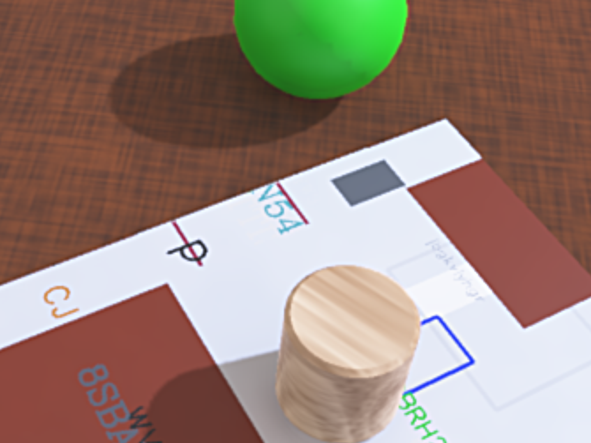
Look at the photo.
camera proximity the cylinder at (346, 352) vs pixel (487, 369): cylinder at (346, 352)
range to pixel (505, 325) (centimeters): 27.9
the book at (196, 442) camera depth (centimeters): 24.8
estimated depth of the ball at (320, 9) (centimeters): 30.4
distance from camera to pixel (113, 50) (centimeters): 35.4
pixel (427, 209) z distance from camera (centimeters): 30.4
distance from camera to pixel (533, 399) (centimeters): 26.4
